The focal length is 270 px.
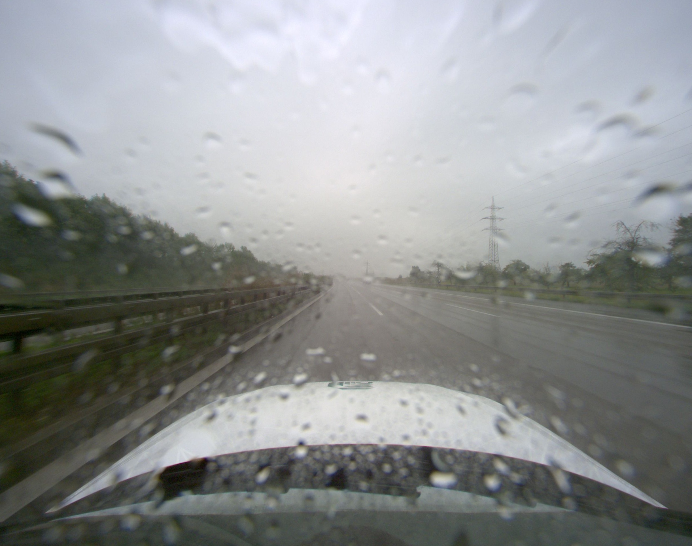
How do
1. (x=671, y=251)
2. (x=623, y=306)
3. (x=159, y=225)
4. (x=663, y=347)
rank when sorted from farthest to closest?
1. (x=159, y=225)
2. (x=671, y=251)
3. (x=623, y=306)
4. (x=663, y=347)

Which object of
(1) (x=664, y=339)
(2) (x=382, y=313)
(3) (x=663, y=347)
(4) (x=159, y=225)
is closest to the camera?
(3) (x=663, y=347)

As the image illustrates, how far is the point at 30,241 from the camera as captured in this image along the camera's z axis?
86.6 feet

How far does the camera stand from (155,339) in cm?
480

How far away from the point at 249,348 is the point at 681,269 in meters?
34.9

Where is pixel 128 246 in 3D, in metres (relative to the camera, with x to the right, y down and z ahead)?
(-31.12, -3.62, 39.33)

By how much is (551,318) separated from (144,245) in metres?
46.3

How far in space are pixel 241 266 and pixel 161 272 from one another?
40458 mm

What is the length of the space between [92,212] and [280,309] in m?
35.4

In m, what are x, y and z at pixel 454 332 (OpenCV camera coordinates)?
(2.98, 1.63, 7.56)

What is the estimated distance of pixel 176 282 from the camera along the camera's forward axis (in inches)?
1698

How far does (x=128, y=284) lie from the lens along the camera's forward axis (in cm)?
3344

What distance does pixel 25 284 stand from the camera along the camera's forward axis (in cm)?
2325

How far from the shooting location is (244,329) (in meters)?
7.86

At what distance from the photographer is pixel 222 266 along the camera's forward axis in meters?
66.4

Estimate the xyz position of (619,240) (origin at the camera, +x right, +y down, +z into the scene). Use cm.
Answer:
(3067, -361, 3094)

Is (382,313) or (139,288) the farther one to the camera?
(139,288)

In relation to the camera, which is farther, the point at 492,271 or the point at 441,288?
the point at 492,271

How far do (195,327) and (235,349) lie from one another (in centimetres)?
97

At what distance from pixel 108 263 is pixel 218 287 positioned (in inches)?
1339

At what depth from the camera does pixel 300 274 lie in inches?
1091

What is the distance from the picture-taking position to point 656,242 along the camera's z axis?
27.8 m

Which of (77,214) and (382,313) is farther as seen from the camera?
(77,214)
